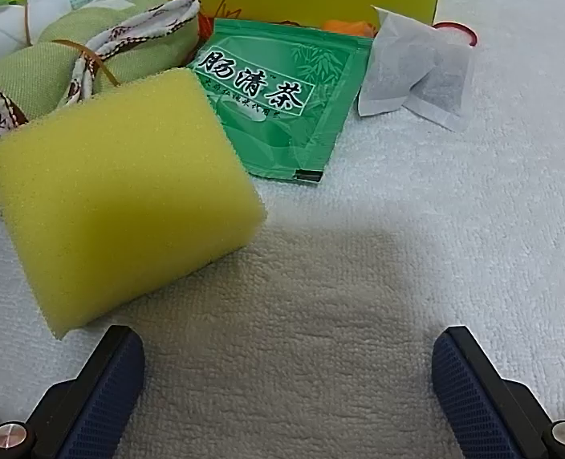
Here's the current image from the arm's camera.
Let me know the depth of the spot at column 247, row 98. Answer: I'd say 17.8 centimetres.
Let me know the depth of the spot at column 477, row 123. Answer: I'd say 18.5 centimetres.
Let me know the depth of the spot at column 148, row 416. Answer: I'd say 11.0 centimetres.
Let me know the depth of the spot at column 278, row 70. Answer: I'd say 18.7 centimetres.
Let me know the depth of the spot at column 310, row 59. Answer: I'd say 19.0 centimetres.
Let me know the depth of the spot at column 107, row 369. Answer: I'd say 9.6 centimetres.
